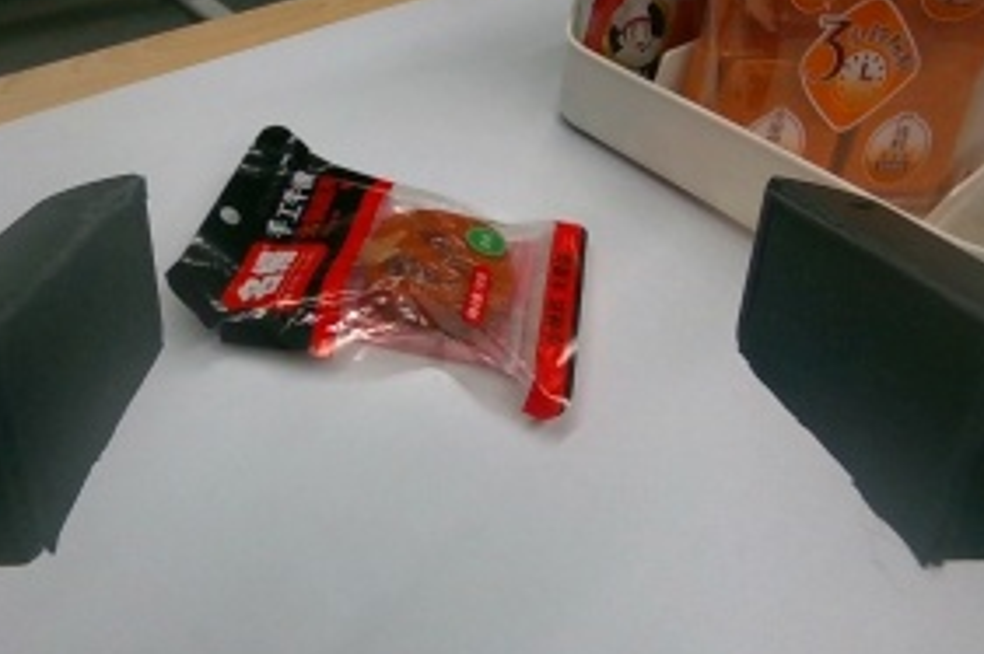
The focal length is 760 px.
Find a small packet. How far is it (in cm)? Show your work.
Location: (330, 260)
Endpoints: (207, 218), (575, 341)
Size in the image = sqrt((575 - 207)^2 + (341 - 218)^2) = 388 px
Actual size ≈ 15.2 cm
Distance = focal length * actual size / size in the image = 760 * 15.2 / 388 = 29.8 cm
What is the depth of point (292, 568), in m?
0.222
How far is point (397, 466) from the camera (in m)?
0.251
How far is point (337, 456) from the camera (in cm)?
25.2
